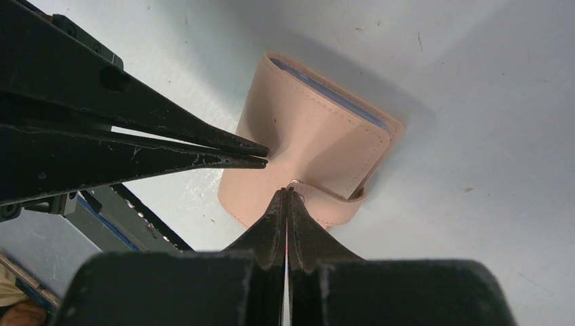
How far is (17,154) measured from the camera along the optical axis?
7.2 centimetres

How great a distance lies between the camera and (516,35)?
0.110m

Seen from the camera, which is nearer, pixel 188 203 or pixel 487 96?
pixel 487 96

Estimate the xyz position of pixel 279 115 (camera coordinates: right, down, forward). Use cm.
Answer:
(-0.5, -2.3, 14.2)

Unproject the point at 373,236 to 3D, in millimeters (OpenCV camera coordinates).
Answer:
(53, 47, 185)

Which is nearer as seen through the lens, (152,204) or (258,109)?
(258,109)

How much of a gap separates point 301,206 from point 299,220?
0.055 ft

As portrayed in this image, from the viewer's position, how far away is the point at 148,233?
0.956ft

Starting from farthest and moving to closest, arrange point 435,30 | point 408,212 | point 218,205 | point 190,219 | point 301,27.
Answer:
1. point 190,219
2. point 218,205
3. point 408,212
4. point 301,27
5. point 435,30

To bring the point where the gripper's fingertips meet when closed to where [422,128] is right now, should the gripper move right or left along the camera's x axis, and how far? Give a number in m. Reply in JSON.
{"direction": "right", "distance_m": 0.066}

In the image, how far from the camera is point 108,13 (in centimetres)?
18.1

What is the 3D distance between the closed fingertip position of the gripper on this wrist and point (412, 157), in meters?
0.068

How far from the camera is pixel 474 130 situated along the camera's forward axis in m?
0.132

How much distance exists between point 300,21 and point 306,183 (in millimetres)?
80

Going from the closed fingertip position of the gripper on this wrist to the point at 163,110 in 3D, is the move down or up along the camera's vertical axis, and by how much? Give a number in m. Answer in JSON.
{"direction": "up", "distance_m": 0.036}

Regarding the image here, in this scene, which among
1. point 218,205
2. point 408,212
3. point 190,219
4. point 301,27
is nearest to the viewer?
point 301,27

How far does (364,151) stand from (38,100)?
0.114 metres

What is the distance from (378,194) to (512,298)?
3.87 inches

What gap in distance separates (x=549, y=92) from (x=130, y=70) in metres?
0.229

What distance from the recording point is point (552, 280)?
15.2 cm

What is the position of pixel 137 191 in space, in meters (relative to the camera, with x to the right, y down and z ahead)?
(-0.139, 0.026, 0.265)

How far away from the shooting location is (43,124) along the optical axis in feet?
0.250

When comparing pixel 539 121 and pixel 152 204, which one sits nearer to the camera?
pixel 539 121

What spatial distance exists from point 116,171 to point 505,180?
16.5 cm

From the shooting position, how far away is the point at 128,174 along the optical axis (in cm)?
9.9

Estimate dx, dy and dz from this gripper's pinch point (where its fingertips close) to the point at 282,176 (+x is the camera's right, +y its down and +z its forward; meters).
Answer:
(-0.003, -0.010, 0.009)

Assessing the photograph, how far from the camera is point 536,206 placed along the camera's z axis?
0.452 ft
